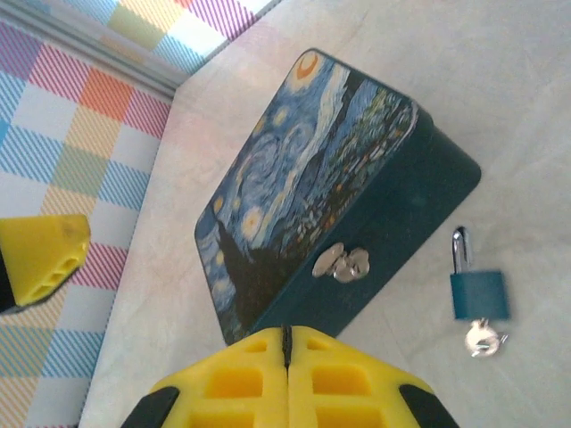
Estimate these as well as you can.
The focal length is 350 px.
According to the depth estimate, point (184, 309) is 0.438m from the camera.
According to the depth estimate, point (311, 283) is 0.194m from the camera.
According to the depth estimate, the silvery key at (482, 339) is 0.176m from the camera.
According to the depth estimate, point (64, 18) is 0.664m from the camera.
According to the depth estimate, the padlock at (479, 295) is 0.173m from the camera.
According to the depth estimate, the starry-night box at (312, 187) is 0.194m from the camera.
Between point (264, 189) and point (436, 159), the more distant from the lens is point (264, 189).
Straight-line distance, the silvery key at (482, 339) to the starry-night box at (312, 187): 0.117m.
